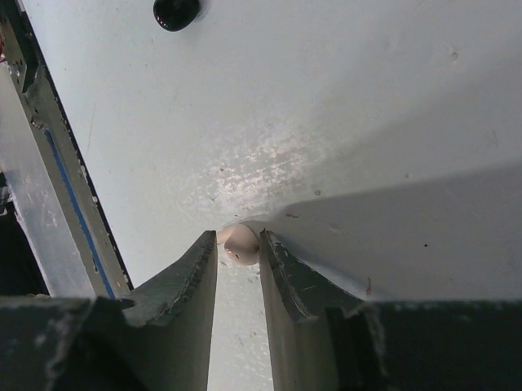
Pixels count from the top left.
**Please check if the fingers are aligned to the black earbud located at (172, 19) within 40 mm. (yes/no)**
No.

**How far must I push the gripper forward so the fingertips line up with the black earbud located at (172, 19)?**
0.060 m more.

